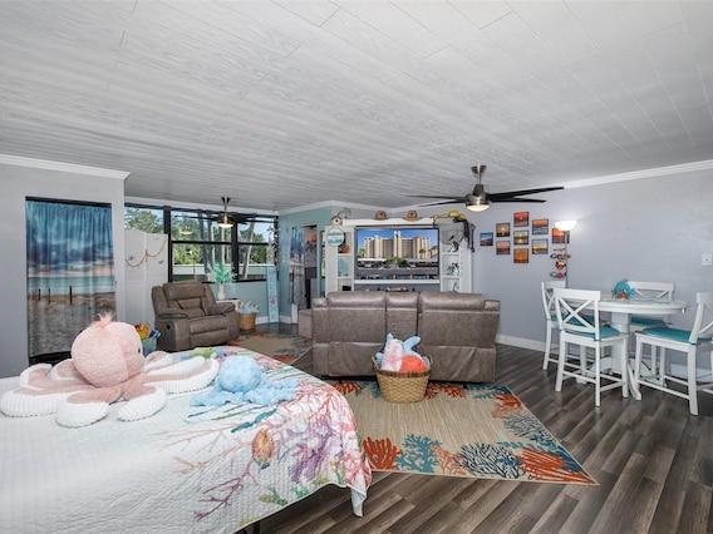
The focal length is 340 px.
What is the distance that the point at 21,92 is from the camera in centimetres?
213

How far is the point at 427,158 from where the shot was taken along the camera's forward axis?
361cm

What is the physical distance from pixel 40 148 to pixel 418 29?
3.61 meters

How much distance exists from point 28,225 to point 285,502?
408 centimetres

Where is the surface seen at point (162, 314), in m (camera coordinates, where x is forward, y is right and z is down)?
(4.93, -2.84, 0.69)

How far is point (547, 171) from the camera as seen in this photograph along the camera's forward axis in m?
4.17

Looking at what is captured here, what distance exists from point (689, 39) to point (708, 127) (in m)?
1.64

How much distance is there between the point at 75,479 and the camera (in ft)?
3.32

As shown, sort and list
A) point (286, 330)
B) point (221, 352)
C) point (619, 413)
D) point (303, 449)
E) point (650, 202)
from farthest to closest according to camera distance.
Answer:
point (286, 330), point (650, 202), point (619, 413), point (221, 352), point (303, 449)

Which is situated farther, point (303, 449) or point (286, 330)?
point (286, 330)

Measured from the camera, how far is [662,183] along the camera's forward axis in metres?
4.07

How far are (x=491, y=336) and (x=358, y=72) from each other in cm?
268

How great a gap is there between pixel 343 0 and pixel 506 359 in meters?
4.50

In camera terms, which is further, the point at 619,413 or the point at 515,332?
the point at 515,332

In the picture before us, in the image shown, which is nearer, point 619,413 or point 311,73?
point 311,73

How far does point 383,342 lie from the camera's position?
3.58 metres

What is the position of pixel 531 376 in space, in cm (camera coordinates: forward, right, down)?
(393, 199, 126)

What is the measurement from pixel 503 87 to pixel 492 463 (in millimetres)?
2410

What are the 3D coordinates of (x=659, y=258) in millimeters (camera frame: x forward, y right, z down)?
(4118, 3594, -95)

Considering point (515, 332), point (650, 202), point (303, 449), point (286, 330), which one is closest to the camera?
point (303, 449)

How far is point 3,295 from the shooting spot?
11.2 feet

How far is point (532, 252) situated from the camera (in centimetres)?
516

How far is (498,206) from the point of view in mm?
5562
